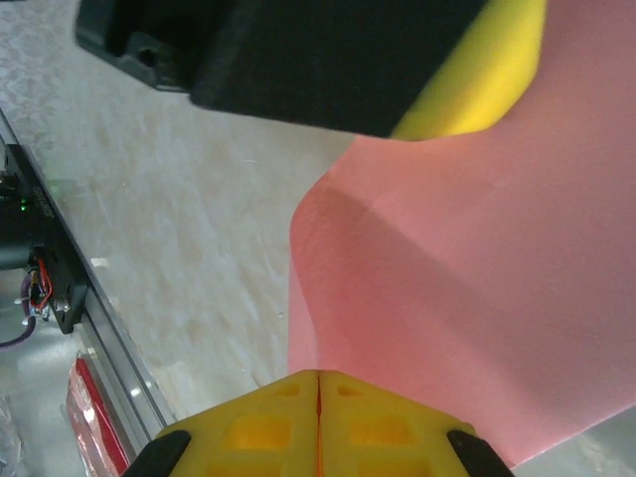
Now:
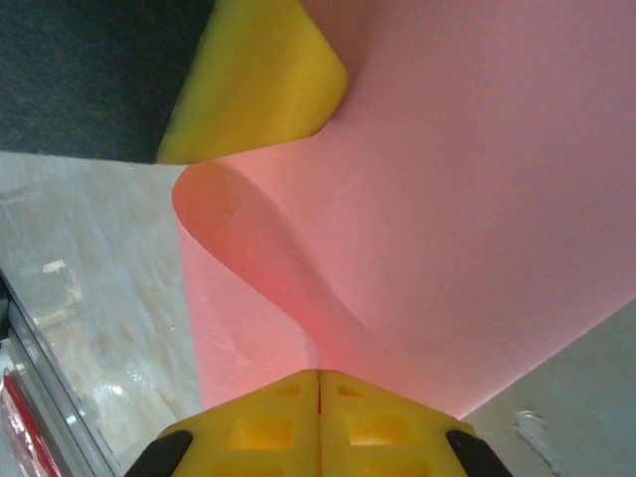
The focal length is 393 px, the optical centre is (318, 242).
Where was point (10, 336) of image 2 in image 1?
[83, 321]
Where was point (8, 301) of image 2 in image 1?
[86, 287]
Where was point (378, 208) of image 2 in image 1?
[543, 202]
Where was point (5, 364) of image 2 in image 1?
[77, 347]
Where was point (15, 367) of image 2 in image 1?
[86, 351]
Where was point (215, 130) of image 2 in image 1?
[443, 114]
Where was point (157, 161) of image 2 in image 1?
[390, 138]
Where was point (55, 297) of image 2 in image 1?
[142, 283]
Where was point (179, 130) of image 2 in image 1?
[420, 110]
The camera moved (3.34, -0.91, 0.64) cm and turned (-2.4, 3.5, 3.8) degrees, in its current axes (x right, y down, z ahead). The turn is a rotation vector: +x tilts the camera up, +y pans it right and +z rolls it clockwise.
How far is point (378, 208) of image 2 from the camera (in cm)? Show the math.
In image 1: (543, 202)
Lens distortion: small
Without the rotation = (543, 202) rotated by (2.4, -3.5, -3.8) degrees = (510, 173)
Parallax in x = 510 - 378 = 132 px
Pixels from centre = 510 - 318 = 192 px
Depth = (focal length * move right - pixels from centre * move ahead) / parallax = (393 * 3.34 - 192 * 0.64) / 132 = (1312.62 - 122.88) / 132 = 1189.74 / 132 = 9.0 cm
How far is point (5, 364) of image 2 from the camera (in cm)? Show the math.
In image 1: (77, 347)
Lens distortion: small
Without the rotation = (77, 347) rotated by (2.4, -3.5, -3.8) degrees = (53, 350)
Parallax in x = 53 - 5 = 48 px
Pixels from centre = 53 - 318 = -265 px
Depth = (focal length * move right - pixels from centre * move ahead) / parallax = (393 * 3.34 - (-265) * 0.64) / 48 = (1312.62 - (-169.6)) / 48 = 1482.22 / 48 = 30.9 cm
